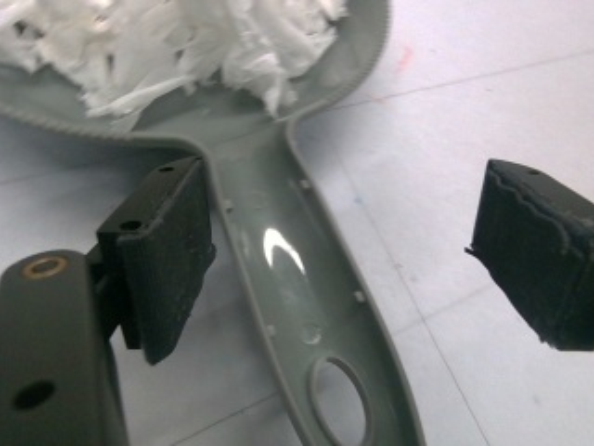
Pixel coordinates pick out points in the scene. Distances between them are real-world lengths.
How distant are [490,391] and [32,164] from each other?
0.168m

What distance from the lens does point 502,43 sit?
211 mm

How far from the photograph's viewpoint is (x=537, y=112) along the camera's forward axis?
193mm

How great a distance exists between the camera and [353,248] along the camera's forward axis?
14.3cm

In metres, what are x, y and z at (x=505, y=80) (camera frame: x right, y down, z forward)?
(0.106, -0.072, 0.198)

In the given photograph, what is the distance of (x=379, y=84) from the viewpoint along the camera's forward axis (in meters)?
0.180

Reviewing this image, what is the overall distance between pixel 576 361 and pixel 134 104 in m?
0.170

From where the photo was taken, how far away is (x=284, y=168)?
0.109 meters

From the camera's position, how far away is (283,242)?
0.099 meters

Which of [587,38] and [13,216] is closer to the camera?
[13,216]

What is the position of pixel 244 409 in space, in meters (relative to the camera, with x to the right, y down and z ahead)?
(-0.015, 0.053, 0.114)

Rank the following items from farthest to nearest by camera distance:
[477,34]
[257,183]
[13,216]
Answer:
[477,34], [13,216], [257,183]

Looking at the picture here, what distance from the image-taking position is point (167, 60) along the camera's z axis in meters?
0.113

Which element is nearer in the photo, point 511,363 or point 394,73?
point 511,363

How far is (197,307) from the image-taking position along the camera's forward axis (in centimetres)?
12.5

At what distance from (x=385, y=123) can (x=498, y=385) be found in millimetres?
109

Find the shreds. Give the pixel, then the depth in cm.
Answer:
(158, 47), 11.2 cm

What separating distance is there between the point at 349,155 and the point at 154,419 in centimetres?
11.1
